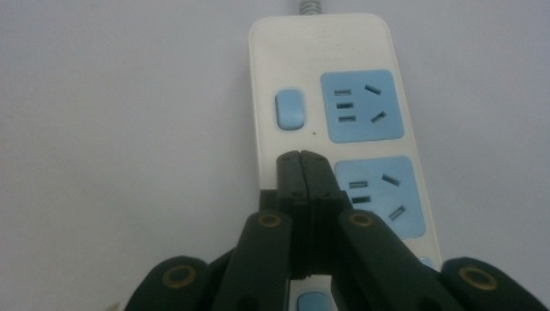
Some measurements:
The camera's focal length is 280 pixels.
Prompt: depth from camera for point (549, 222)
I need it in meters. Round it. Number only.
Response: 0.15

Prompt: Point (275, 195) — depth? I need it in meters. Round it. Number only.
Response: 0.08

Prompt: 0.1m — is point (78, 252) closer than that to the camera?
Response: no

Prompt: Determine whether point (389, 69) or point (283, 226) is closer to the camera.
Response: point (283, 226)

Prompt: How far is point (249, 158) located from point (389, 69)? I need it in meters. Round it. Number only.
Response: 0.08

Prompt: what is distance between point (283, 226) and point (139, 268)
I need it in meters. Round it. Number only.
Response: 0.10

